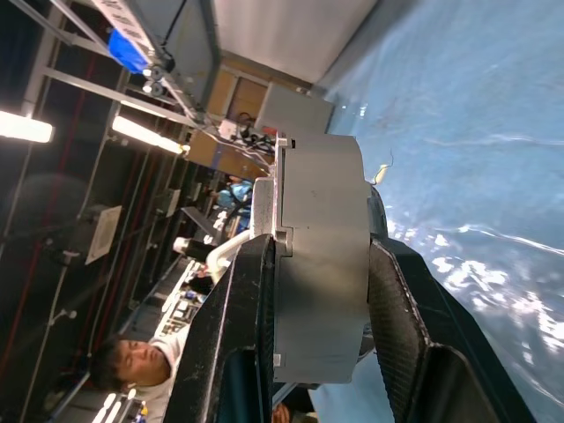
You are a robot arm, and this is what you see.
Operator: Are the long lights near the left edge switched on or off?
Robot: They are switched on.
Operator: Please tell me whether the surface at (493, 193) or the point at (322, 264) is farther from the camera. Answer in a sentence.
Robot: Of the surface at (493, 193) and the point at (322, 264), the one farther from the camera is the surface at (493, 193).
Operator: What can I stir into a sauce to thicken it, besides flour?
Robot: A cornstarch slurry
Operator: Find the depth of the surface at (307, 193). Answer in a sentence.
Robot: In this image, the depth of the surface at (307, 193) is roughly 94 mm.
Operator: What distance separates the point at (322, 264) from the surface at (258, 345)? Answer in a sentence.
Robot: The real-world distance between the point at (322, 264) and the surface at (258, 345) is approximately 33 mm.
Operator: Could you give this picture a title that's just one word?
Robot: Workshop
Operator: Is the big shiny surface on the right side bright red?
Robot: No, it is blue.
